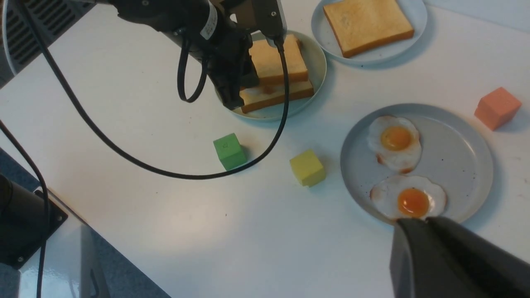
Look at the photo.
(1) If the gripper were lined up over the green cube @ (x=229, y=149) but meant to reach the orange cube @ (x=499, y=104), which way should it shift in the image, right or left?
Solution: right
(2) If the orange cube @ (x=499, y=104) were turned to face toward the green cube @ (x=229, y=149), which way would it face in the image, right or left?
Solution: left
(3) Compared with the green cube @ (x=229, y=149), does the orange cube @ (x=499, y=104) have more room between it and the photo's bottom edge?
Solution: yes
